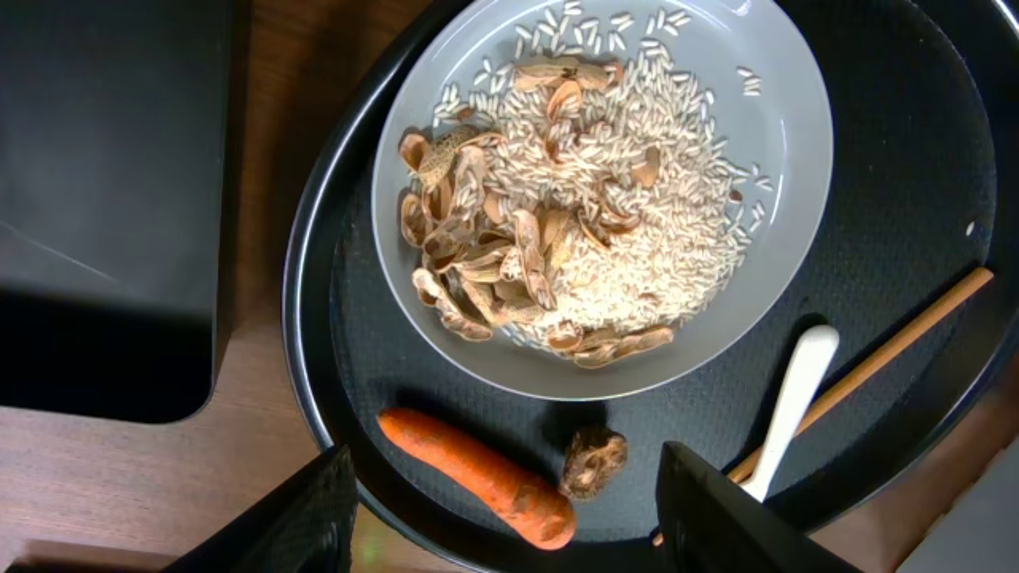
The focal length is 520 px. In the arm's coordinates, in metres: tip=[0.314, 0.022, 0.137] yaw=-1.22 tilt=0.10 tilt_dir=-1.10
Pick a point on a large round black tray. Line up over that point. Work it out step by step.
Large round black tray: pixel (917, 61)
Spot straight below the gripper: (477, 233)
Offset right in the image ≈ 0.185 m
Offset up in the image ≈ 0.066 m
Image right, in the arm's axes = (cos(yaw), sin(yaw)) = (cos(-1.22), sin(-1.22)) = (0.344, -0.939)
Image up, in the arm's axes = (-sin(yaw), cos(yaw)) = (0.939, 0.344)
Move = offset right × image right + offset up × image up = 0.185 × (0.344, -0.939) + 0.066 × (0.939, 0.344) = (0.126, -0.151) m
Goal = tip + move = (0.314, 0.022) + (0.126, -0.151) = (0.440, -0.129) m
Distance to move = √(0.126² + (-0.151)²) = 0.197 m
Lined up to begin with (within 0.02 m)? 0.197 ≥ 0.02, so no
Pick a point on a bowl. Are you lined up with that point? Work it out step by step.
Bowl: pixel (737, 38)
Spot straight below the gripper: (477, 233)
Offset right in the image ≈ 0.101 m
Offset up in the image ≈ 0.074 m
Image right, in the arm's axes = (cos(yaw), sin(yaw)) = (cos(-1.22), sin(-1.22)) = (0.344, -0.939)
Image up, in the arm's axes = (-sin(yaw), cos(yaw)) = (0.939, 0.344)
Move = offset right × image right + offset up × image up = 0.101 × (0.344, -0.939) + 0.074 × (0.939, 0.344) = (0.104, -0.069) m
Goal = tip + move = (0.314, 0.022) + (0.104, -0.069) = (0.418, -0.047) m
Distance to move = √(0.104² + (-0.069)²) = 0.125 m
Lined up (within 0.02 m)? 0.125 ≥ 0.02, so no
